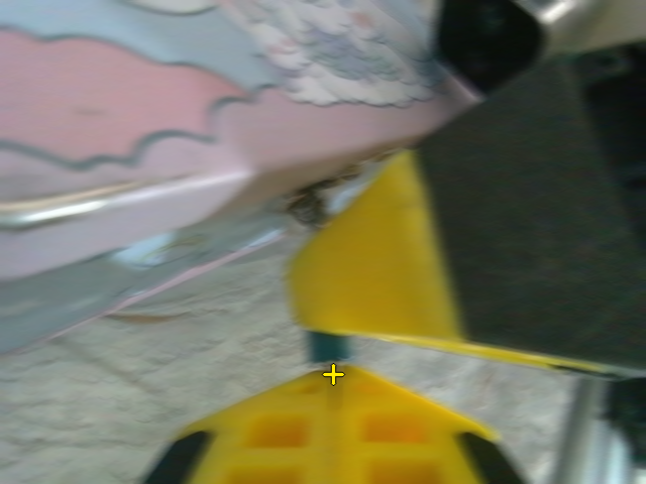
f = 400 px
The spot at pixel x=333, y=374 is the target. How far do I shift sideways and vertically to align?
right by 0.00 metres, up by 0.01 metres

